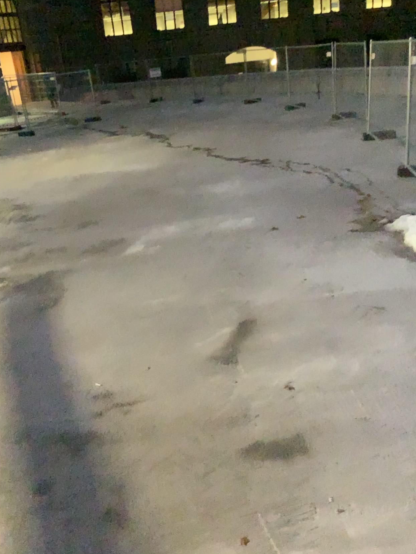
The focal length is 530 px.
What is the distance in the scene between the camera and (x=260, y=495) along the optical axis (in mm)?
2788

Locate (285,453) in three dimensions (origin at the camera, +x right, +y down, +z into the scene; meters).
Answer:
(0.43, 0.99, 3.03)

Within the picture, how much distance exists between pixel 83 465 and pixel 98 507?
0.33m

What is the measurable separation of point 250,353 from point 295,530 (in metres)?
1.52

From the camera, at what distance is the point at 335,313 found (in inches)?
170

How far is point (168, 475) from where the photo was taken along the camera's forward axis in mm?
2955

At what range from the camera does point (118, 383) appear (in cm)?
378

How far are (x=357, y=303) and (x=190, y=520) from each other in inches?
95.1

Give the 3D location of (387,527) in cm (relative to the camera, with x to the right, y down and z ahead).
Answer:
(85, 118, 256)

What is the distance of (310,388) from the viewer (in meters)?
3.52

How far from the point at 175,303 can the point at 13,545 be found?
8.18 ft

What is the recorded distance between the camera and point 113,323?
4.56 metres

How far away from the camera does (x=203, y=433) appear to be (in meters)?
3.24

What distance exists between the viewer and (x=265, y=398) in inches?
137

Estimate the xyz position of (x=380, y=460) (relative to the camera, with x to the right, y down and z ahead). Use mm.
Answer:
(930, 992, 2923)

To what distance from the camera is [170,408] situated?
348cm

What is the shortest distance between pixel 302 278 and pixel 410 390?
173 centimetres
